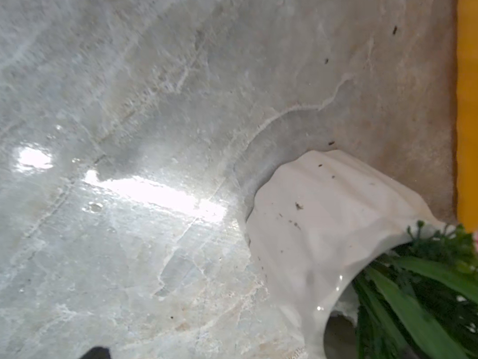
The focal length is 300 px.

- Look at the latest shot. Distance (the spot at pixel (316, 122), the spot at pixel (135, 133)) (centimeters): 10
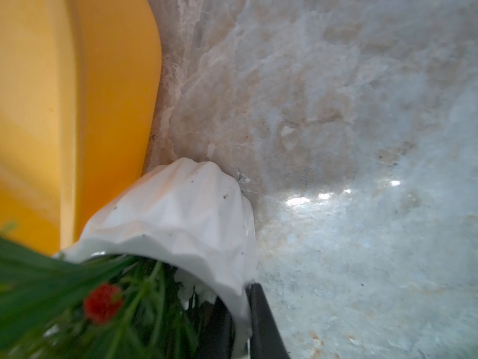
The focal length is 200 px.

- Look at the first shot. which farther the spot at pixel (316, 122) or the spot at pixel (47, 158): spot at pixel (316, 122)
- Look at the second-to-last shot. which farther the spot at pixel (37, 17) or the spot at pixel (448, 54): spot at pixel (448, 54)
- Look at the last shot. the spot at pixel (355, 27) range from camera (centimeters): 11
